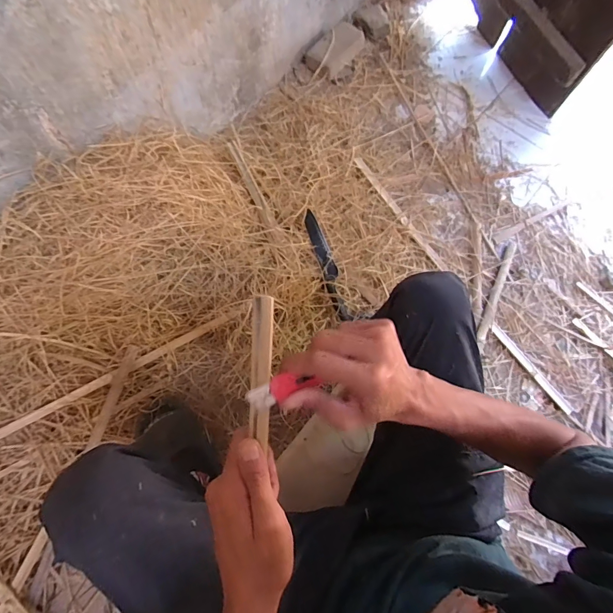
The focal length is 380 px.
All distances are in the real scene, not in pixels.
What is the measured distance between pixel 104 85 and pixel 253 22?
18.09 inches

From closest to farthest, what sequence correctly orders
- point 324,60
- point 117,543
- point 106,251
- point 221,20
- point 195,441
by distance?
point 117,543 < point 195,441 < point 106,251 < point 221,20 < point 324,60

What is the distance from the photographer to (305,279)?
0.923m

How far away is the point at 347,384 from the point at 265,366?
6.7 centimetres

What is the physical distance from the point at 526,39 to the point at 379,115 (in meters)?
0.529

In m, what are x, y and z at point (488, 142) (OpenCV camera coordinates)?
(0.592, -0.533, 1.218)

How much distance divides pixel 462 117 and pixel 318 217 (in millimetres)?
683

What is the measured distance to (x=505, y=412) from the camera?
0.419 m

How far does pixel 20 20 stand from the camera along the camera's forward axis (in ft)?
2.110

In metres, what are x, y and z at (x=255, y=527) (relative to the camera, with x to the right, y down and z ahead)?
(-0.039, 0.169, 0.289)

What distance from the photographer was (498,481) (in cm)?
54.0

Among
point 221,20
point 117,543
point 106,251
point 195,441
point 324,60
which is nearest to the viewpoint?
point 117,543

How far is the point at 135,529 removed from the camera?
1.302 ft

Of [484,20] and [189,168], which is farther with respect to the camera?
[484,20]

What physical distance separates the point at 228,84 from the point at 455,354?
1.029 m

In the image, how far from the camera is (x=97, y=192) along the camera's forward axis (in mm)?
818

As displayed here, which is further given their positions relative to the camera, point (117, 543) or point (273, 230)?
point (273, 230)

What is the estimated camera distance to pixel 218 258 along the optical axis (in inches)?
35.84

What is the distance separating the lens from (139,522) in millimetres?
400

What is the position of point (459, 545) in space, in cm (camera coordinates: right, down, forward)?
(20.1, 31.4, 49.4)

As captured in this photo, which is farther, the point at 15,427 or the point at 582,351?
the point at 582,351

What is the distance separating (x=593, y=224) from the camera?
1.113 metres

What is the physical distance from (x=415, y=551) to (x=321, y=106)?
1216 millimetres
